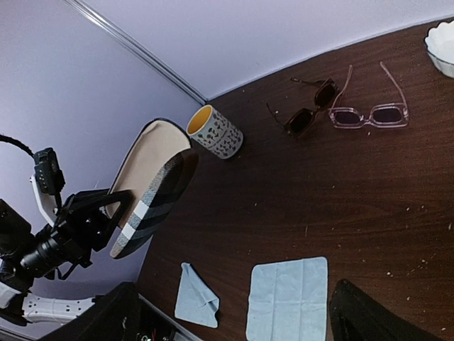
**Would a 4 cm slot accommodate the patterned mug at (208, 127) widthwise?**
no

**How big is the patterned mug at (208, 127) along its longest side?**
Approximately 5.6 in.

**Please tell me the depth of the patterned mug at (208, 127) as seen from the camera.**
The patterned mug at (208, 127) sits about 20.9 in away.

